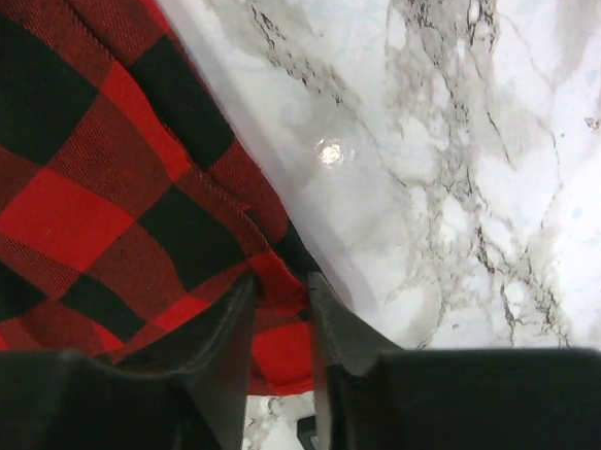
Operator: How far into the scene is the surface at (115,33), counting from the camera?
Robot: That's 12.5 cm.
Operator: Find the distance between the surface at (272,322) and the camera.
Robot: The depth is 17.5 cm.
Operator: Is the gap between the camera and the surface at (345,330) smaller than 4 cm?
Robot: No.
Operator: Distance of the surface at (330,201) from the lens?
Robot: It's 18.1 cm away.
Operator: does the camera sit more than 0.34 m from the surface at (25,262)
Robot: No.
